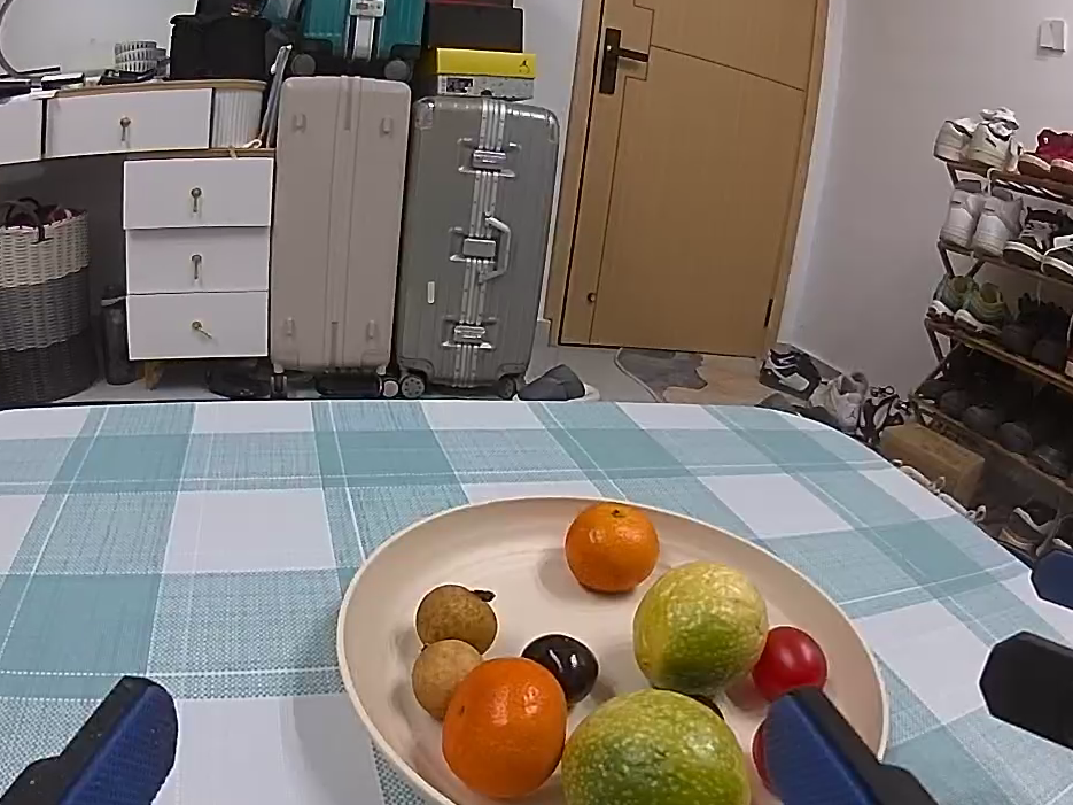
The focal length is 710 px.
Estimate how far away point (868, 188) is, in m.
1.97
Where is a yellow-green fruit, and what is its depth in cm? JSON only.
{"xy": [701, 622], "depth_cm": 22.1}
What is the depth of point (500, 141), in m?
1.48
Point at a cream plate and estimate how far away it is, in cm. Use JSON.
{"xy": [490, 544], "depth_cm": 30.7}
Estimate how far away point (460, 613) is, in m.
0.24
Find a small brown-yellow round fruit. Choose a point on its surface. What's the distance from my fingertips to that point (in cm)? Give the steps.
Where the fingertips would meet: at (467, 664), depth ≈ 13.1 cm
Small brown-yellow round fruit: at (440, 664), depth ≈ 21.9 cm
Forward = object depth − fingertip depth = 21.9 − 13.1 = 8.8 cm
Right of the fingertips ≈ -0.9 cm
Down from the fingertips ≈ 2.4 cm
Distance = √(forward² + right² + down²) = √(8.8² + (-0.9)² + 2.4²) = 9.2 cm
